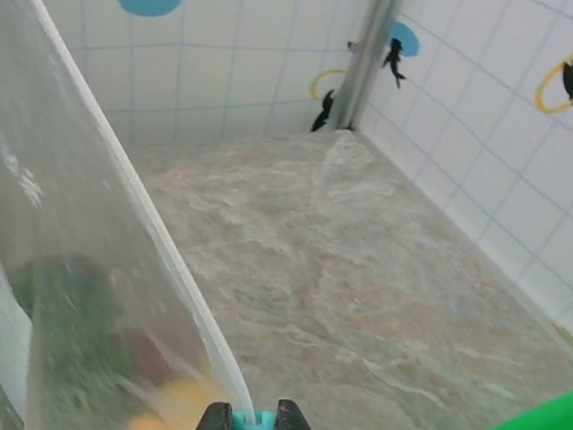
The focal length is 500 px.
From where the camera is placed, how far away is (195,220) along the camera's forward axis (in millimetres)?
627

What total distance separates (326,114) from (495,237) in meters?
0.380

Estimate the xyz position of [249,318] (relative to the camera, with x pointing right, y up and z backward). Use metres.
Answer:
(-0.040, -0.110, -0.523)

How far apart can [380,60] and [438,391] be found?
22.44 inches

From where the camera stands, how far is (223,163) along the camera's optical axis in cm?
73.6

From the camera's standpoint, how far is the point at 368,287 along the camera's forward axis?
60.0 centimetres

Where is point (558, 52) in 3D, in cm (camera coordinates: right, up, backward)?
(31.3, 18.6, -61.5)

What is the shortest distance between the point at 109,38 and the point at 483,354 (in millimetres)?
609

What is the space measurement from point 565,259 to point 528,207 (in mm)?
79

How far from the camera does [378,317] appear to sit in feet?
1.861

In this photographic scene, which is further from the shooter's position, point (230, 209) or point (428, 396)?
point (230, 209)

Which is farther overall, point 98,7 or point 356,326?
point 98,7

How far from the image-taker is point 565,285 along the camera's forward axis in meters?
0.634

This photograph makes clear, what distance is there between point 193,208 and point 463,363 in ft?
1.201

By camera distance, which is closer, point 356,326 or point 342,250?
point 356,326

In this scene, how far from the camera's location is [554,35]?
61.7cm

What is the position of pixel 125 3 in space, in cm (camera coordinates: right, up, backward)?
(-21.0, 27.6, -64.9)

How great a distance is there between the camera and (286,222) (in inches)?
26.06

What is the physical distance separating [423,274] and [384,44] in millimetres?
415

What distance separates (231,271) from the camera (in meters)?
0.570

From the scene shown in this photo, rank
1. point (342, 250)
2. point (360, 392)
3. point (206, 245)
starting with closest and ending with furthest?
point (360, 392), point (206, 245), point (342, 250)

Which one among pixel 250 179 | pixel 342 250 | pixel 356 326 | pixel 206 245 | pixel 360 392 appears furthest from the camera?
pixel 250 179

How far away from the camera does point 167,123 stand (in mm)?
793
